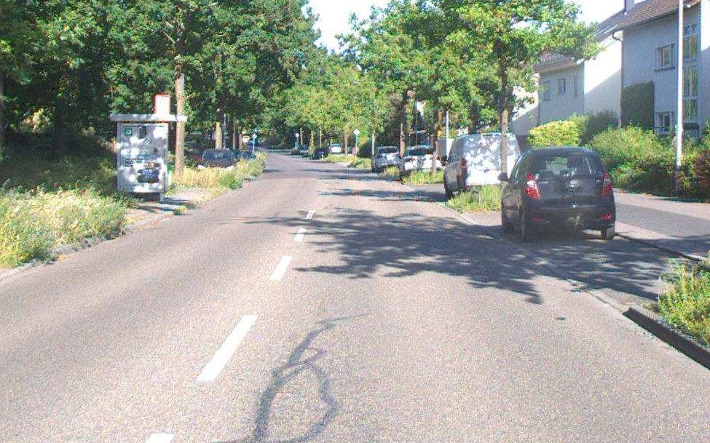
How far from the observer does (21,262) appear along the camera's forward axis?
15968mm

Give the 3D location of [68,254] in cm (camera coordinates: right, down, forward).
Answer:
(-436, 47, 1826)

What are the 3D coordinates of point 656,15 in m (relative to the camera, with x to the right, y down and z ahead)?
(13.22, -8.60, 50.68)

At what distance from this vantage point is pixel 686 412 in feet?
23.0

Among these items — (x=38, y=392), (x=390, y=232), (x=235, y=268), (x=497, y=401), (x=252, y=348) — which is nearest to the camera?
(x=497, y=401)

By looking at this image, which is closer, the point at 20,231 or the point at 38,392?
the point at 38,392

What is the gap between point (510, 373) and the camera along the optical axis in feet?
26.7

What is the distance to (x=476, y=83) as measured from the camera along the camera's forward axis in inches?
2049

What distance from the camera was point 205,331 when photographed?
1002 cm

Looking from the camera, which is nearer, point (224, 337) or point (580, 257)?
point (224, 337)

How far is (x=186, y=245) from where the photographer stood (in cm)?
1920

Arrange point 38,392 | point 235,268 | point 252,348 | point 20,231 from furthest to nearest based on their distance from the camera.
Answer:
1. point 20,231
2. point 235,268
3. point 252,348
4. point 38,392

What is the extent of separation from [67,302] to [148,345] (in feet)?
10.6

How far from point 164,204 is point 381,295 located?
807 inches

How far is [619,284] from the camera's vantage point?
13.4 m

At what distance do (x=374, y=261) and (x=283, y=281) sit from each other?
264 centimetres

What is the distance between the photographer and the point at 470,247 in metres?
18.6

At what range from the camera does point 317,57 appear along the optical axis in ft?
228

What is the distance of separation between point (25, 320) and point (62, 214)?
857 centimetres

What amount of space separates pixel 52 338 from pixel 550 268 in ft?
25.0

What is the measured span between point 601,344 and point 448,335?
1.26 meters

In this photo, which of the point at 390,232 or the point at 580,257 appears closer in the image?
the point at 580,257

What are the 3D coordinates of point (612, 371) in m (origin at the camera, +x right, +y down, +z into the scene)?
(1.82, 1.01, 8.30)
